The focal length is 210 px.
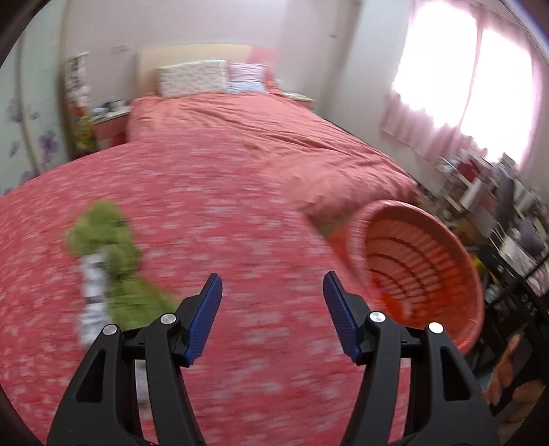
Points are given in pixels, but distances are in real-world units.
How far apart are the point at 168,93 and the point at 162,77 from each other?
191 millimetres

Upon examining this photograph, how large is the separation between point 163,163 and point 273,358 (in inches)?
12.40

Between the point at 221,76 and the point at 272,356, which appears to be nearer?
the point at 272,356

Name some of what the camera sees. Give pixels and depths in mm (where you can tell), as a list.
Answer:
- table [205, 223]: 225 mm
- crumpled green wrapper [110, 240]: 171 mm
- white scrap [92, 295]

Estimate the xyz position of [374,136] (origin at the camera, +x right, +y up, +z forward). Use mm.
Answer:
(1305, 1136, 2357)

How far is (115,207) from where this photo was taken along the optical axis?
0.207 m

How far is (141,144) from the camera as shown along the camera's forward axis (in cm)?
34.2

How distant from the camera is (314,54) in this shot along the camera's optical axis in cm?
210.8

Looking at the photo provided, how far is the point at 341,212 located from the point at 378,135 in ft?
7.136

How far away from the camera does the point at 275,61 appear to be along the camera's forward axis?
2005 mm

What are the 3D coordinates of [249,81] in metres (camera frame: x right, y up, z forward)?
(-0.245, 1.491, 1.838)

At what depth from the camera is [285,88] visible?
92.48 inches

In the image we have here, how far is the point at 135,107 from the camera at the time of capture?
1.319 m

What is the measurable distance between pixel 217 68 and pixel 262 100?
0.621 meters

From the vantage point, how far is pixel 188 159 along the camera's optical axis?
0.316 meters

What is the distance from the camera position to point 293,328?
158 millimetres

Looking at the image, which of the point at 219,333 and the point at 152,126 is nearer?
the point at 219,333

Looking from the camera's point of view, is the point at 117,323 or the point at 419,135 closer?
the point at 117,323
